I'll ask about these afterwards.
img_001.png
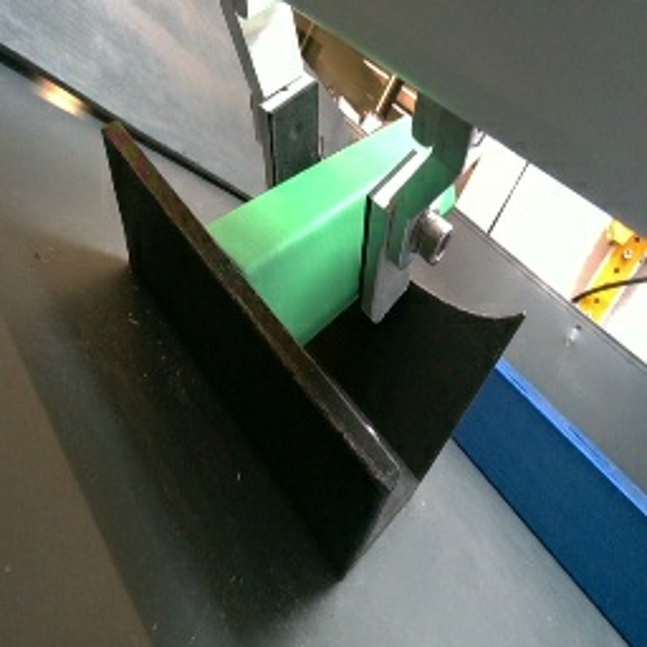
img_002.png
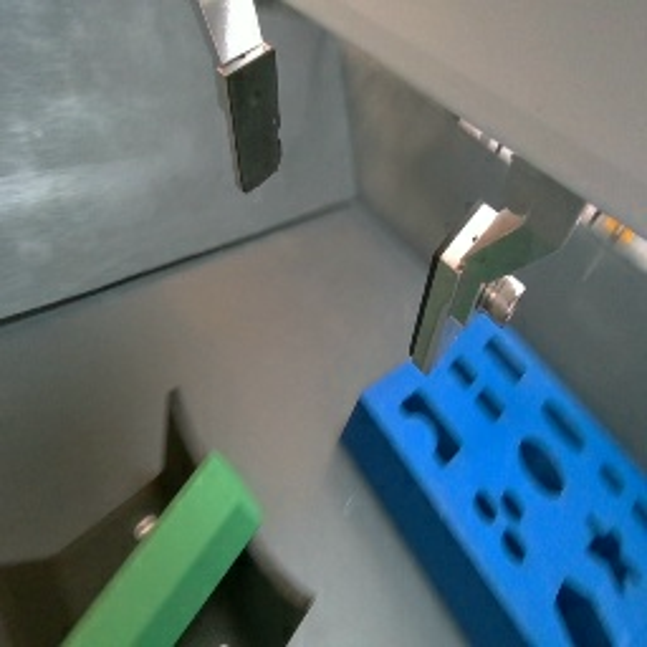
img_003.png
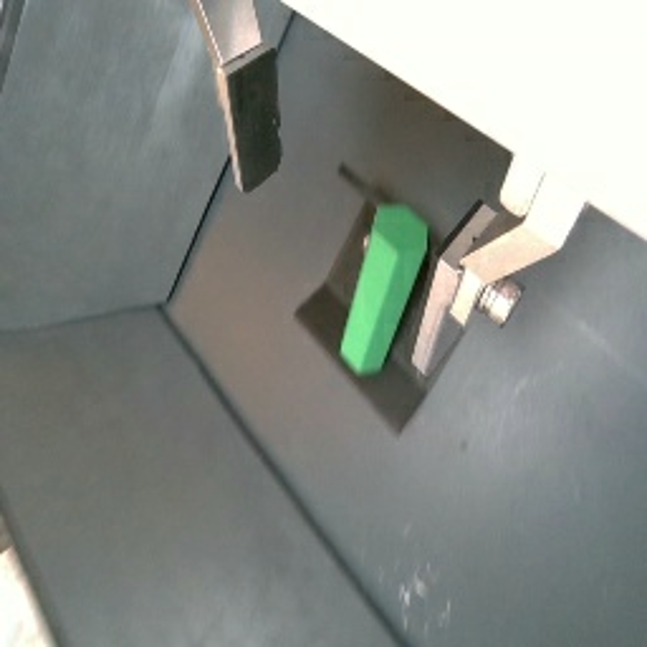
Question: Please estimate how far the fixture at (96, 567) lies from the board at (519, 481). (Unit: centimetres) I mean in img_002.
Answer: 31.1

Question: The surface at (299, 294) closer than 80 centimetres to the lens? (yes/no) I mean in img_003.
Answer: Yes.

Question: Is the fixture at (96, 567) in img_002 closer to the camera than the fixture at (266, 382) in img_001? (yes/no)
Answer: No.

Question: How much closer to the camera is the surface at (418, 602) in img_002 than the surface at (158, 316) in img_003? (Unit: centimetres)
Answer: 17.7

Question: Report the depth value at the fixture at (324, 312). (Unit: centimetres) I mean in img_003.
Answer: 35.5

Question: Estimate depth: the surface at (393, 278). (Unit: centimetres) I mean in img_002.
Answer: 52.6

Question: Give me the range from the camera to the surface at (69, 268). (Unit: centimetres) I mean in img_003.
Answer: 43.5

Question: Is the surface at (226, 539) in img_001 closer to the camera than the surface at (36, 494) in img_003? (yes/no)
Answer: Yes.

